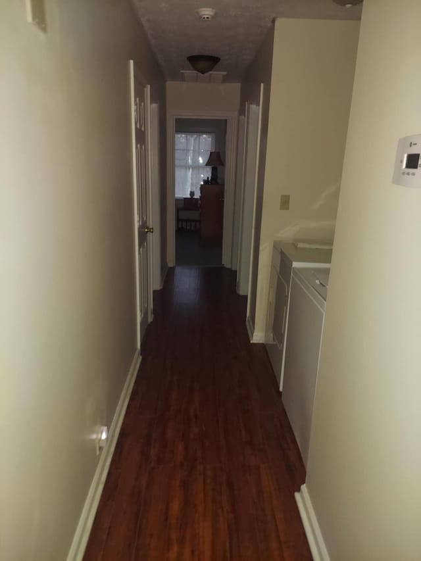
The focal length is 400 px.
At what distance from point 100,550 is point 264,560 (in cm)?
65

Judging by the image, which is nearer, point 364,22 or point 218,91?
point 364,22

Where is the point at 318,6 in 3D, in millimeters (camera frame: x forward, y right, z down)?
(2430, 646, -1645)

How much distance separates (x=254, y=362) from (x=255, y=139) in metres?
2.14

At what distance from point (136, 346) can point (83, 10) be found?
2.12m

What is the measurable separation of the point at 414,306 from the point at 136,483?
1577 mm

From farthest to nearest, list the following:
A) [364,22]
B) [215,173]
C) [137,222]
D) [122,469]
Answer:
[215,173]
[137,222]
[122,469]
[364,22]

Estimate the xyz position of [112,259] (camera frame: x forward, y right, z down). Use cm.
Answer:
(212, -52, -11)

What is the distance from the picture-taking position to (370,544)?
3.78 feet

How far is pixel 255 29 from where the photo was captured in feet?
9.37

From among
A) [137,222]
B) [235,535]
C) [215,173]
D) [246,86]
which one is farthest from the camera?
[215,173]

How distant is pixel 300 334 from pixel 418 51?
1498 mm

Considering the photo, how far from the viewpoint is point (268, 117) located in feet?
9.64

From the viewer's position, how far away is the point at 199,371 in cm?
295

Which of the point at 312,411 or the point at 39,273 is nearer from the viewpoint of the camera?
the point at 39,273

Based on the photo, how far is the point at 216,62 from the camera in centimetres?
336

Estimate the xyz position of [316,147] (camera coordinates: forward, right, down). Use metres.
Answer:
(2.97, 0.78, -0.98)

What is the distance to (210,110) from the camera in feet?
16.6

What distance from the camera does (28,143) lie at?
1017mm

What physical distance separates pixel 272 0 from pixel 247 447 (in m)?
2.52

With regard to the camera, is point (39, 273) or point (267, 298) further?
point (267, 298)

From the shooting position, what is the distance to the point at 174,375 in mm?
2889

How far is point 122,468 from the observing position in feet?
6.61
